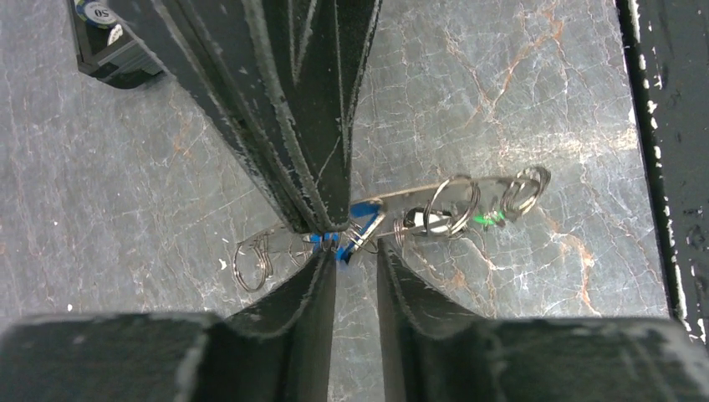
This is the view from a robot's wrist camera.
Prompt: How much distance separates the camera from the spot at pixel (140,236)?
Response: Roughly 37.4 centimeters.

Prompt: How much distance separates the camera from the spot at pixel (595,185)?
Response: Roughly 26.0 centimeters.

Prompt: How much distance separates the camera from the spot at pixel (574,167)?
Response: Roughly 26.5 centimeters.

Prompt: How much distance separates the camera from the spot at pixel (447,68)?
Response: Roughly 30.0 centimeters.

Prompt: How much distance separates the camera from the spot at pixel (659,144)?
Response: Roughly 25.2 centimeters.

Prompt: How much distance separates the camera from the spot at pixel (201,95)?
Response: Roughly 6.8 centimeters.

